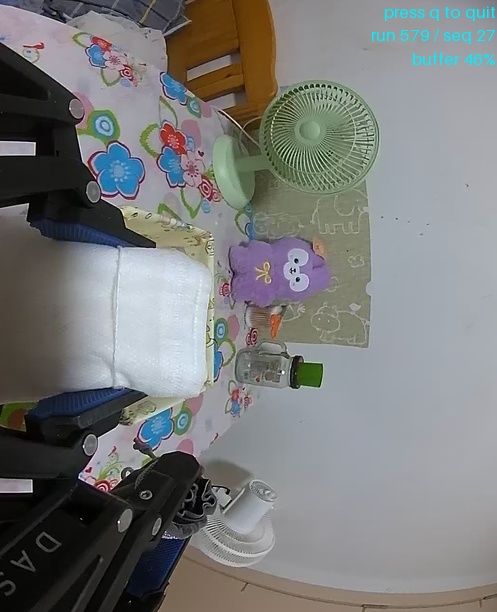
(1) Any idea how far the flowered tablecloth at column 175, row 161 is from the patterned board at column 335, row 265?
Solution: 41.1 cm.
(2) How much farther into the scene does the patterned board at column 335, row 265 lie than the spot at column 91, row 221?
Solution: 57.1 cm.
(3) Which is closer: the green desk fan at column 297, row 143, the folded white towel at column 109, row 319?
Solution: The folded white towel.
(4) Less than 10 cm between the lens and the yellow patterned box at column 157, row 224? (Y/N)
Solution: N.
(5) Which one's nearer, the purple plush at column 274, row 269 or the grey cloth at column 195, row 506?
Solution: The grey cloth.
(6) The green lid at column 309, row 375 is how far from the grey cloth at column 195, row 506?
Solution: 48.7 cm.
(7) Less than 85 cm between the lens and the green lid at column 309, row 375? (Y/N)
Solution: Y.
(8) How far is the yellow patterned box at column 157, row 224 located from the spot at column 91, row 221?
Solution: 20.9 cm.
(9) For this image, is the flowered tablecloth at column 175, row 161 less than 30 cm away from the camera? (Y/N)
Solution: N.
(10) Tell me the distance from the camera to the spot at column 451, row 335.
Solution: 54.6 cm.
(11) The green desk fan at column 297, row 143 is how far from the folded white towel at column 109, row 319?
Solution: 44.4 cm.
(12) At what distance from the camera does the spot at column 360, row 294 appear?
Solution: 62.8 cm.
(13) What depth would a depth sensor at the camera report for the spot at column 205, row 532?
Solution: 58.2 cm.
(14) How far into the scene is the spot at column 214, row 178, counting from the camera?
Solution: 52.9 cm.
